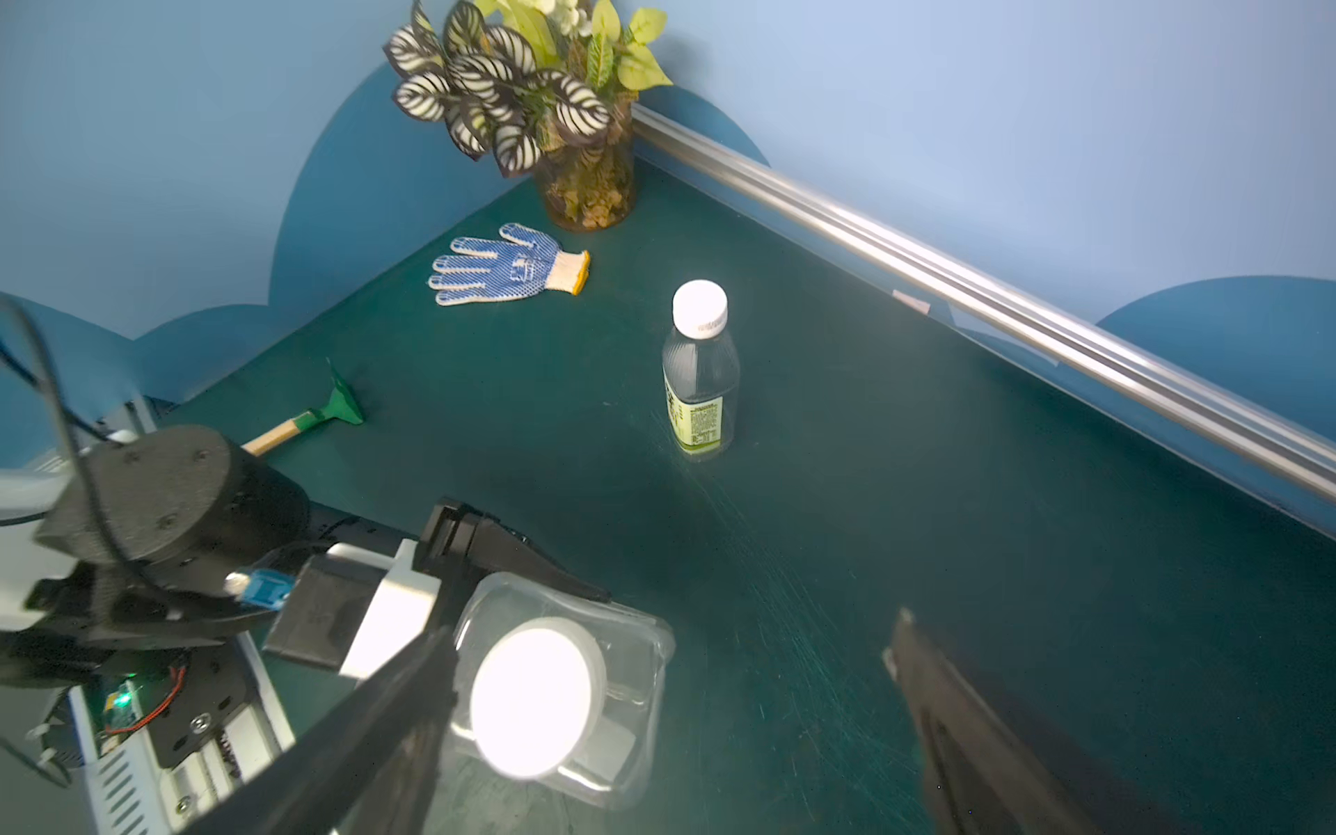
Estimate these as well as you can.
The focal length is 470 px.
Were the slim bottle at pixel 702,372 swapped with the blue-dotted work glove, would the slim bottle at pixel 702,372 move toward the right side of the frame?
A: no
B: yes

A

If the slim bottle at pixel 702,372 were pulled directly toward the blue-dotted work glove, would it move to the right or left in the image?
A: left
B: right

A

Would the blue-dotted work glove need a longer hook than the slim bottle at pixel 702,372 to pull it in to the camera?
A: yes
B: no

A

